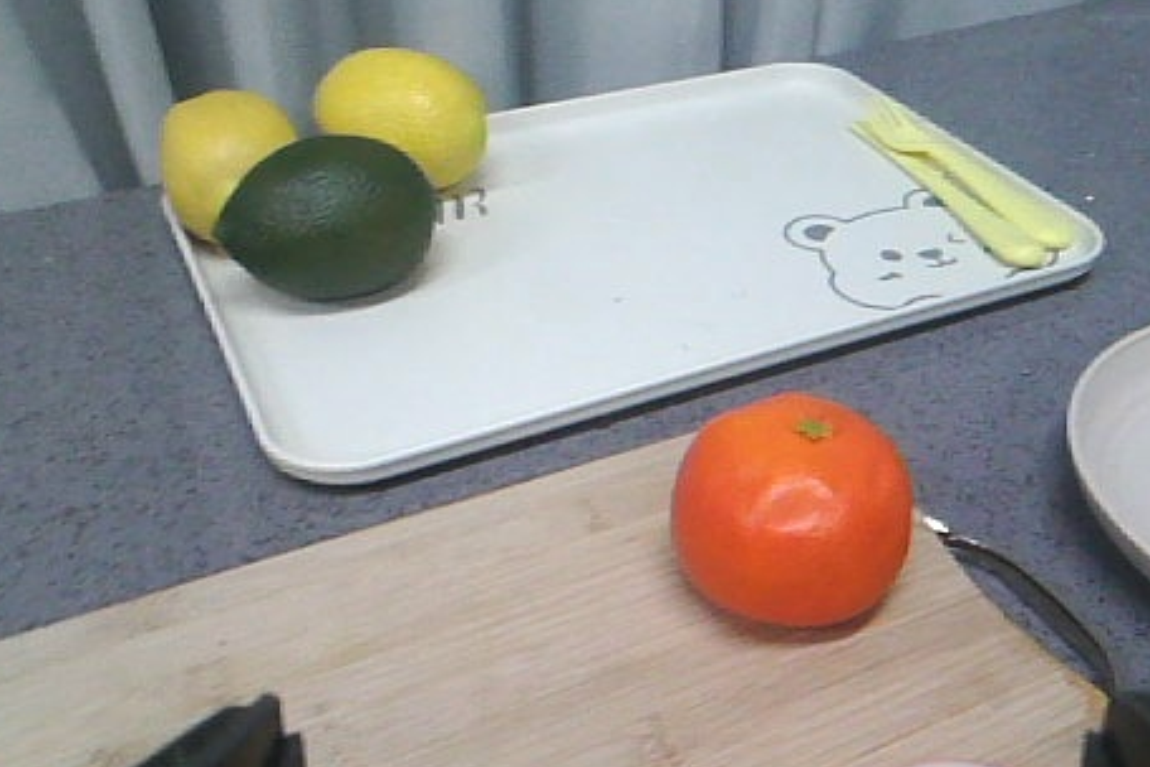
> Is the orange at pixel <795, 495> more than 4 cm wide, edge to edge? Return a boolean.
True
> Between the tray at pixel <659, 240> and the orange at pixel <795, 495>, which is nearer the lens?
The orange.
